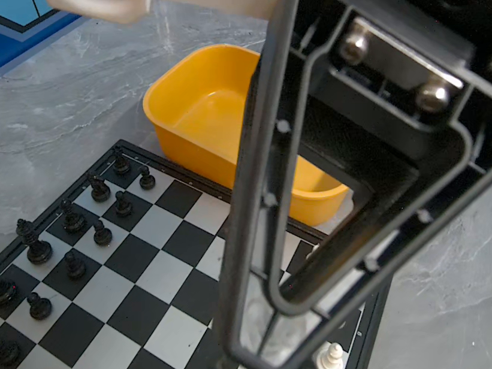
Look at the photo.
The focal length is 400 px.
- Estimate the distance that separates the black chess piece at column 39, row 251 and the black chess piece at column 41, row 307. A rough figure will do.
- 0.05 meters
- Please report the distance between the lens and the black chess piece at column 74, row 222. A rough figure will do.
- 0.38 meters
